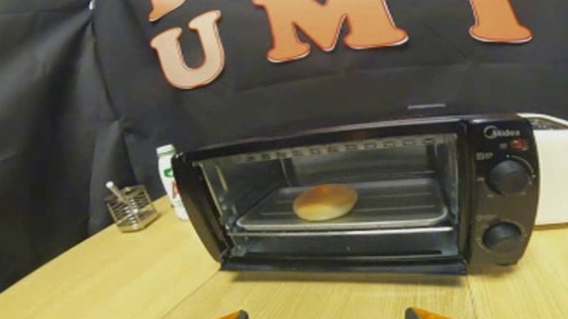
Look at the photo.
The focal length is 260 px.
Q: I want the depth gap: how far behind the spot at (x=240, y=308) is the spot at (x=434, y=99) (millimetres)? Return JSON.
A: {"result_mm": 410}
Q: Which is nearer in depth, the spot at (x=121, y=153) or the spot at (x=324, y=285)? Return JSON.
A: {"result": "spot at (x=324, y=285)"}
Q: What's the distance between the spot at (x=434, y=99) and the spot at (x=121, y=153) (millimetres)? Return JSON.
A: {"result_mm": 1079}
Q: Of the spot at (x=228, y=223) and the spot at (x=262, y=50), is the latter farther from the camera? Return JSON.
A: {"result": true}
